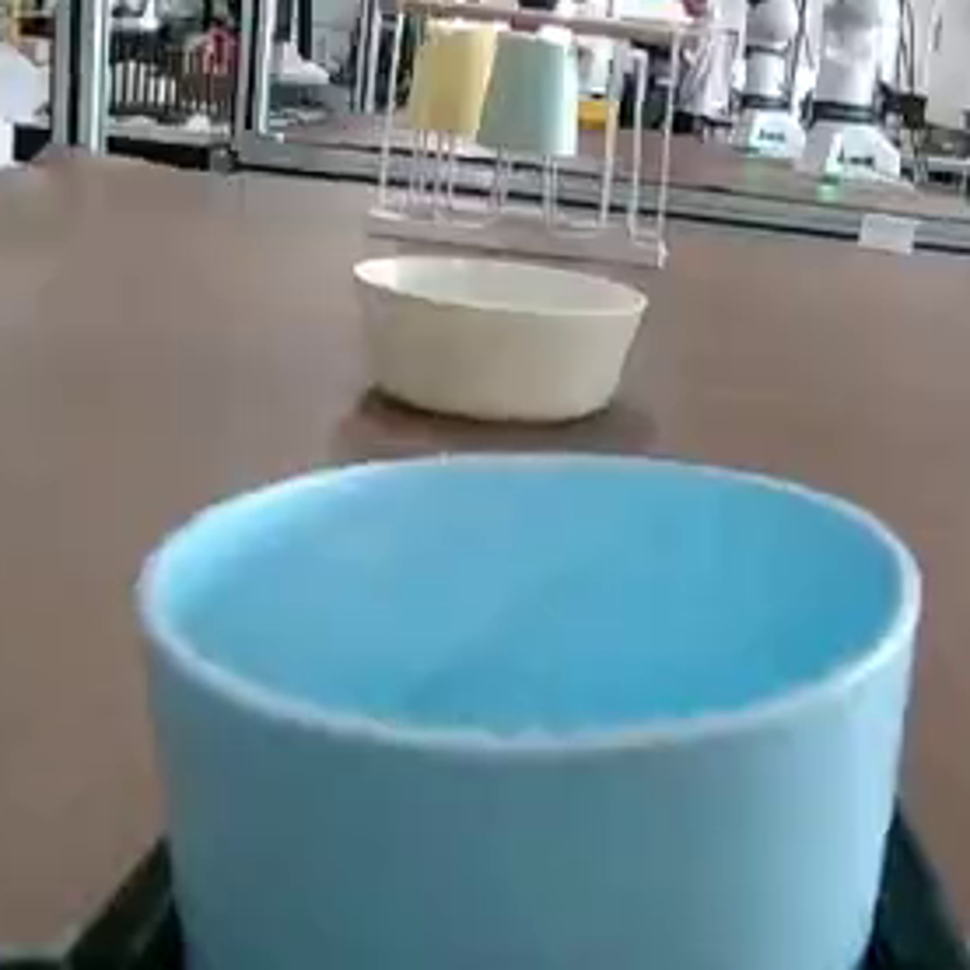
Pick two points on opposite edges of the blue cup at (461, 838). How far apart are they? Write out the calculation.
Physical span ~ 5.9 cm
Opposite edges: (169, 838), (884, 838)
Span in pixels = 884 - 169 = 715 px
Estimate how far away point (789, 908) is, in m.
0.11
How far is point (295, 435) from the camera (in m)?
0.47
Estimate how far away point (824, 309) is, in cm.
91.0
